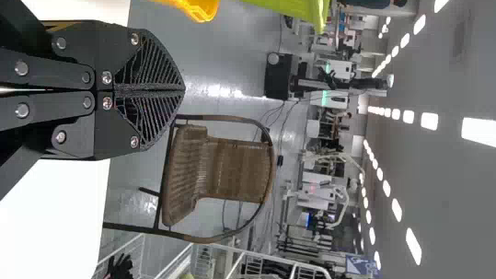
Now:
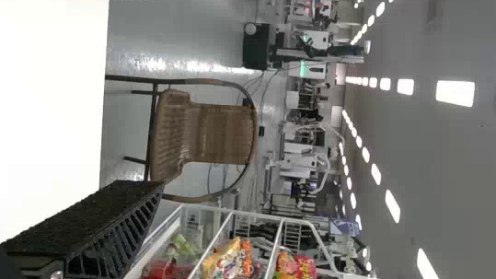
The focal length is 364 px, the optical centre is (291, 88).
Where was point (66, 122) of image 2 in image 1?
[69, 180]
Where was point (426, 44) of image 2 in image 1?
[452, 79]
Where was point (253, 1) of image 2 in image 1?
[277, 30]
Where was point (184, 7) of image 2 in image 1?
[208, 38]
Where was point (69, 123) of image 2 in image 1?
[72, 182]
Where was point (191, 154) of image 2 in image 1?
[206, 189]
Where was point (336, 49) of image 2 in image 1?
[358, 81]
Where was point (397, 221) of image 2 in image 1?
[418, 263]
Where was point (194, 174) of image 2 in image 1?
[209, 204]
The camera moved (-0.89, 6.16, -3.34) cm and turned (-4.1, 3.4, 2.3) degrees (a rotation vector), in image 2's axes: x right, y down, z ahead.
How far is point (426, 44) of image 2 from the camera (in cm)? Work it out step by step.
Same point in image 1: (452, 79)
Lens distortion: small
With the camera's turn undone = (452, 79) rotated by (4.1, -3.4, -2.3) degrees = (427, 47)
Parallax in y = 47 - 44 = 3 px, too small to triangulate
Estimated depth ≈ 566.9 cm
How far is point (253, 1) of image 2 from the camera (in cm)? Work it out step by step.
Same point in image 1: (277, 30)
Lens distortion: small
With the camera's turn undone = (277, 30) rotated by (4.1, -3.4, -2.3) degrees = (252, 4)
Parallax in y = 4 - 1 = 3 px, too small to triangulate
Estimated depth ≈ 493.5 cm
